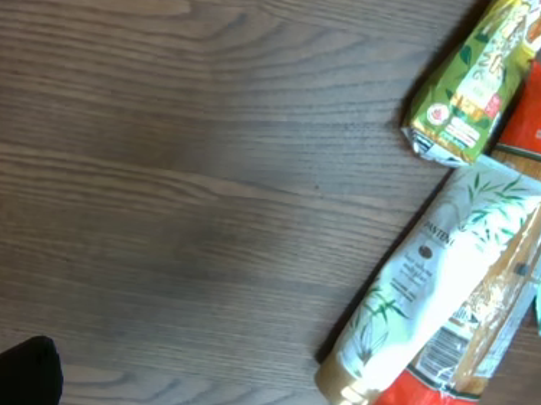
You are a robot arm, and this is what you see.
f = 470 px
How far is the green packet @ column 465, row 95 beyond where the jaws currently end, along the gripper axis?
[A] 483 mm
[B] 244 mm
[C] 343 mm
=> B
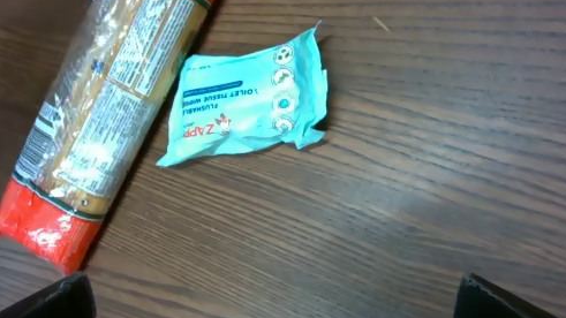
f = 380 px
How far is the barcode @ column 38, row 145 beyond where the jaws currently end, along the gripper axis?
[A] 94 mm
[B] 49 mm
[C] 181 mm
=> C
